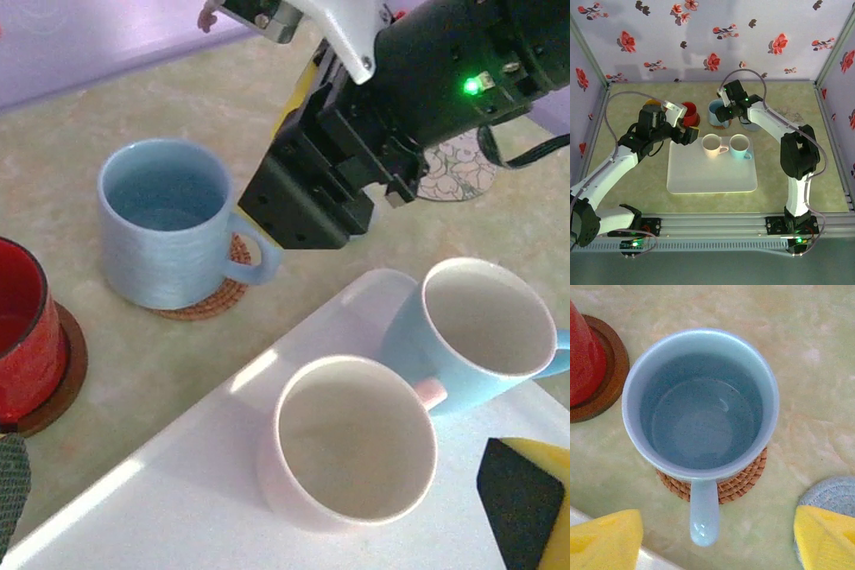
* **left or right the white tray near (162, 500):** Left.
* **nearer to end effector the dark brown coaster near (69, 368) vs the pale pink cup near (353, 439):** The pale pink cup.
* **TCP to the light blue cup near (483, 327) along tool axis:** 19.6 cm.
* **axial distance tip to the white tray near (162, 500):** 11.4 cm.
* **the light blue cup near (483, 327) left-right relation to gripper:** Right.
